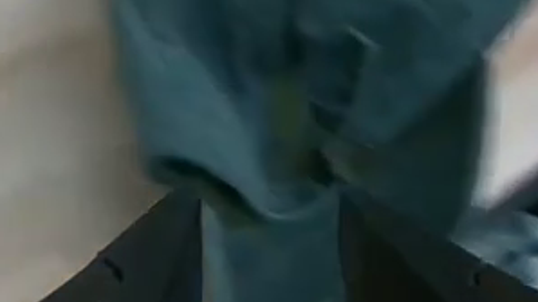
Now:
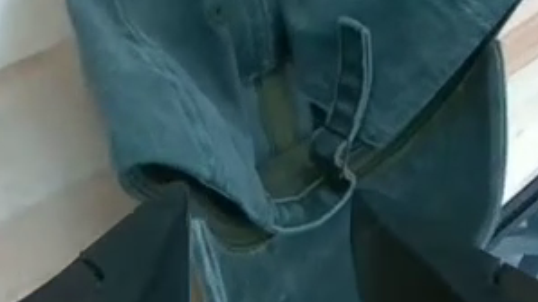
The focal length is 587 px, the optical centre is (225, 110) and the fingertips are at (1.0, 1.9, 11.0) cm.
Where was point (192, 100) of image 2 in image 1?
[210, 101]
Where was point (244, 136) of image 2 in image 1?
[251, 131]
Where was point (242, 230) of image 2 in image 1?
[240, 211]
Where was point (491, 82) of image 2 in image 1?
[478, 95]
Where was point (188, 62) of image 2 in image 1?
[208, 61]
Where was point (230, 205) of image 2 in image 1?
[233, 193]
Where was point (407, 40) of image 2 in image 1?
[406, 54]
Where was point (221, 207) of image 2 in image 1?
[224, 193]
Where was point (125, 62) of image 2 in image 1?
[154, 63]
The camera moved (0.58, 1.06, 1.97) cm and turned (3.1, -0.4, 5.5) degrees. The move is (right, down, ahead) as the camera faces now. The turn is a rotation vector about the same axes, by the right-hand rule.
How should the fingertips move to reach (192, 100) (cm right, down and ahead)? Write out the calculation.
In image 1: (210, 101)
Lens distortion: small
With the camera's turn undone = (210, 101) rotated by (-3.1, 0.4, -5.5) degrees = (215, 134)
Disparity in y = 134 - 100 = 34 px
Pixels from centre = 134 - 110 = 24 px
Depth = (focal length * move down - pixels from centre * move ahead) / disparity = (587 * 1.06 - 24 * 1.97) / 34 = (622.22 - 47.28) / 34 = 574.94 / 34 = 16.9 cm
Right of the camera = (x - centre x) * depth / focal length = (192 - 225) * 16.9 / 587 = -1.0 cm
Down from the camera = (y - centre y) * depth / focal length = (100 - 110) * 16.9 / 587 = -0.3 cm
Offset = (right, down, depth) - fingertips = (-1.0, -0.3, 16.9) - (1.0, 1.9, 11.0) = (-2.0, -2.2, 5.9) cm
Between the fingers? no
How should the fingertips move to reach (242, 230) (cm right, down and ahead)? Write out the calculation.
In image 1: (240, 211)
Lens distortion: small
With the camera's turn undone = (240, 211) rotated by (-3.1, 0.4, -5.5) degrees = (256, 242)
Disparity in x = 256 - 242 = 14 px
Pixels from centre = 256 - 225 = 31 px
Depth = (focal length * move right - pixels from centre * move ahead) / disparity = (587 * 0.58 - 31 * 1.97) / 14 = (340.46 - 61.07) / 14 = 279.39 / 14 = 20.0 cm
Right of the camera = (x - centre x) * depth / focal length = (242 - 225) * 20.0 / 587 = 0.6 cm
Down from the camera = (y - centre y) * depth / focal length = (230 - 110) * 20.0 / 587 = 4.1 cm
Offset = (right, down, depth) - fingertips = (0.6, 4.1, 20.0) - (1.0, 1.9, 11.0) = (-0.4, 2.2, 9.0) cm
Between the fingers? no
